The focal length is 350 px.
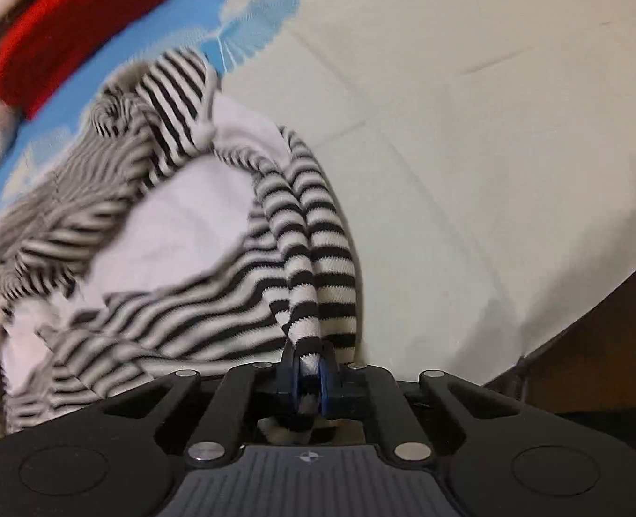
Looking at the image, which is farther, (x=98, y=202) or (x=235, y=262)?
(x=98, y=202)

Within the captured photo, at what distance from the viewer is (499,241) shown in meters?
0.18

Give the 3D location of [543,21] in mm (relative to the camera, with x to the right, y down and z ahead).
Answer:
(235, -247, 245)

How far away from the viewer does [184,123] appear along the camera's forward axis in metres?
0.30

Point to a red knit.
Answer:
[74,23]

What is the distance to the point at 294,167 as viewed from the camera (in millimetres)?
224

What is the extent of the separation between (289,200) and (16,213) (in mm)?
333

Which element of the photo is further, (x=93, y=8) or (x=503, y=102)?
(x=93, y=8)

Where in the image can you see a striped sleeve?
(314, 253)

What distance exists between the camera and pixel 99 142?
0.991 feet

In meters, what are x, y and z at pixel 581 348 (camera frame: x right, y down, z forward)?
(0.142, 0.047, 0.145)

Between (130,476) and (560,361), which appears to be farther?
(560,361)

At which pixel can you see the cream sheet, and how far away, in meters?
(477,140), 0.215 meters

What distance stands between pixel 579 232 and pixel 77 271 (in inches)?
15.45

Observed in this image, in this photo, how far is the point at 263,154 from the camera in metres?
0.25

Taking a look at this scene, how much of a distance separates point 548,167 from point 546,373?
131 millimetres

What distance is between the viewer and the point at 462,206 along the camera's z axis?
0.20 metres

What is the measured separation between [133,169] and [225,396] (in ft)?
0.90

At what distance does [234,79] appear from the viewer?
1.123 ft

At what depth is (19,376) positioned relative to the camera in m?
0.25
